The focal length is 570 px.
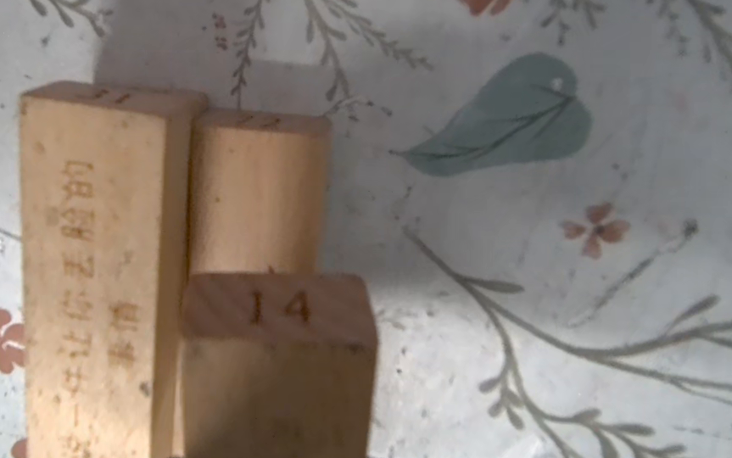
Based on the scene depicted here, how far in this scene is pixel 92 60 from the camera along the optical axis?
106 millimetres

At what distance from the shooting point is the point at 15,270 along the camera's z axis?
4.82 inches

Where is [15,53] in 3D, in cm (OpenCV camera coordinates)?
(-7.2, -3.4, 10.5)

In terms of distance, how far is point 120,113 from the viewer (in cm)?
8.1

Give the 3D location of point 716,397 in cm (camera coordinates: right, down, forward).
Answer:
(6.9, 3.1, 13.2)

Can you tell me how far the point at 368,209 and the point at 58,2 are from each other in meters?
0.07

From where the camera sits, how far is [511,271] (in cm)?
12.2

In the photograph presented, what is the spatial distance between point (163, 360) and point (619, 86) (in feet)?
0.31

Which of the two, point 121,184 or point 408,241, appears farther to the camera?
point 408,241

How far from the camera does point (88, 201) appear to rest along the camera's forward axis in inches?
3.38

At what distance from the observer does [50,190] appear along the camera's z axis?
0.09m

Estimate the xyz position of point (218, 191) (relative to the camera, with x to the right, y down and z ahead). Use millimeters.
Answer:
(-27, -7, 100)

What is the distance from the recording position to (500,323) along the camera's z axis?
0.13m

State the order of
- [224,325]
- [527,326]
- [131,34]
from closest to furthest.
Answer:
[224,325], [131,34], [527,326]

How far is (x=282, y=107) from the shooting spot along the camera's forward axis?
4.31 inches

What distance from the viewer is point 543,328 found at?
0.13 meters

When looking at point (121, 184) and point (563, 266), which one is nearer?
point (121, 184)

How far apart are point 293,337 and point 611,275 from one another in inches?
3.00

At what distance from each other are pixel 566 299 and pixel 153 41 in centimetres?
9.5

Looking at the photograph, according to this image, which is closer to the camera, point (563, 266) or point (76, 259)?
point (76, 259)

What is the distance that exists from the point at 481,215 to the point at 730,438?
68mm

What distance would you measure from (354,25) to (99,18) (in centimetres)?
5.0

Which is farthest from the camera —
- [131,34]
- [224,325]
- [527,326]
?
[527,326]
